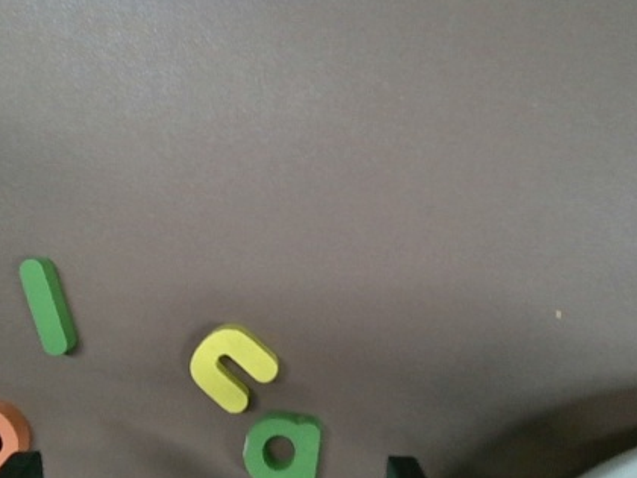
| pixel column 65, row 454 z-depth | 19.3 centimeters. |
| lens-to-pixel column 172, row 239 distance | 18.8 centimeters. |
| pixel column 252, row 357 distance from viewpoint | 18.6 centimeters. |
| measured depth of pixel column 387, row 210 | 18.9 centimeters. |
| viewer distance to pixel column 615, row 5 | 18.6 centimeters. |
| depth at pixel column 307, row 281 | 19.0 centimeters. |
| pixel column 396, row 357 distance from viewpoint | 19.3 centimeters. |
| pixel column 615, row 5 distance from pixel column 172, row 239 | 15.3 centimeters. |
